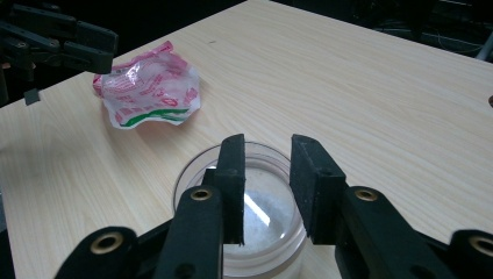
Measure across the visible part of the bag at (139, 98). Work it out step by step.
True span ≈ 13.7 cm
Edges: (108, 113), (195, 72)
Span in pixels = √((195 − 108)² + (113 − 72)²) = 96 px
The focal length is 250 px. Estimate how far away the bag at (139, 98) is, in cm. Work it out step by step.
Depth = focal length × true span / span in pixels = 250 × 13.7 / 96 = 35.7 cm
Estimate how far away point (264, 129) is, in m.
0.319
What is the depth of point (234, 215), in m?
0.076
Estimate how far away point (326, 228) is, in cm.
7.8
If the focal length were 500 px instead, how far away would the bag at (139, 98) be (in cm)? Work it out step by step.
Depth = focal length × true span / span in pixels = 500 × 13.7 / 96 = 71.4 cm
